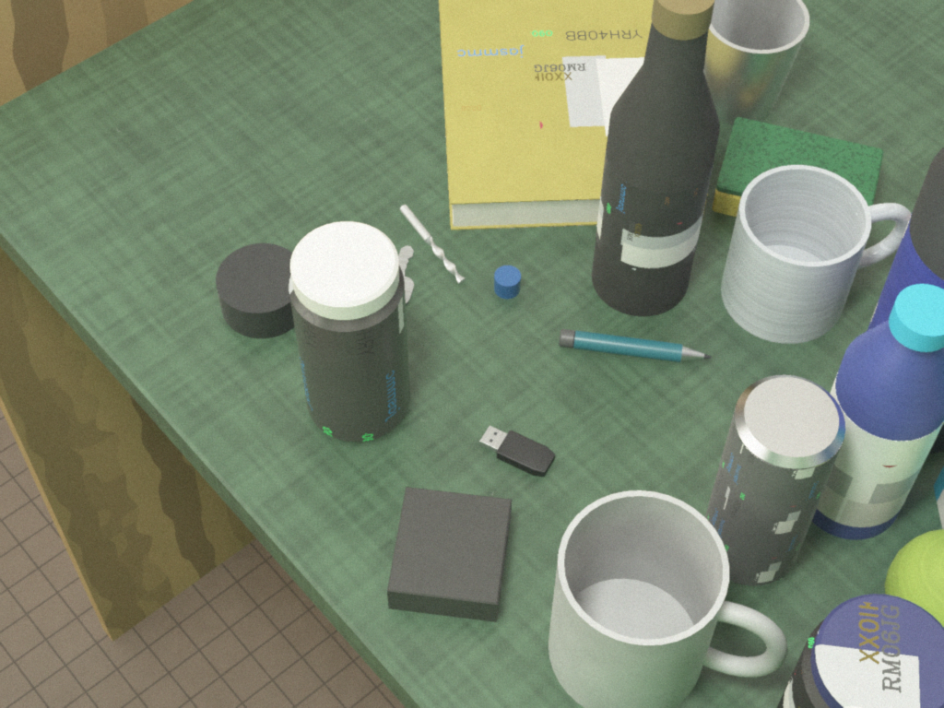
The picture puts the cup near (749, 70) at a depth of 96 centimeters.
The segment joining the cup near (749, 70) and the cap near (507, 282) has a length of 21 centimeters.
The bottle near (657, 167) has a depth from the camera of 82 centimeters.
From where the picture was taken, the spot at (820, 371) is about 91 centimeters away.
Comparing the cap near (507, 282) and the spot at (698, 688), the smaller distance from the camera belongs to the spot at (698, 688).
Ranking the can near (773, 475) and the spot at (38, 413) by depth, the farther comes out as the spot at (38, 413).
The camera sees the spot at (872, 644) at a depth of 69 centimeters.
